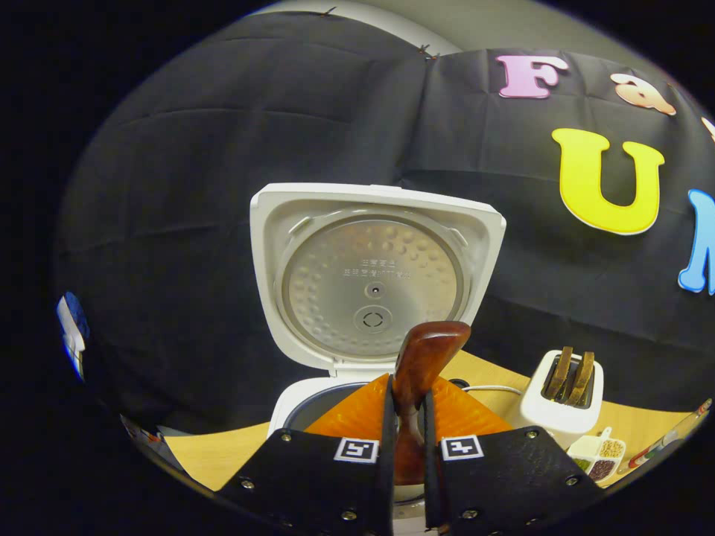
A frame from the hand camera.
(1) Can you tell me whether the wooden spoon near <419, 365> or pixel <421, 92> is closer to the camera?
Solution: the wooden spoon near <419, 365>
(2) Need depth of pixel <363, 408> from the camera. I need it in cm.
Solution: about 9.5 cm
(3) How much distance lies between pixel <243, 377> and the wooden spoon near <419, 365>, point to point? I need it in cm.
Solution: about 102.3 cm
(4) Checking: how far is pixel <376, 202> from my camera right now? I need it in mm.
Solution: about 193 mm
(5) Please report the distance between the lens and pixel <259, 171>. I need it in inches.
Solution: about 28.1 in
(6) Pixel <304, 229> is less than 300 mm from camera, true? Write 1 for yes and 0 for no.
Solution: 1
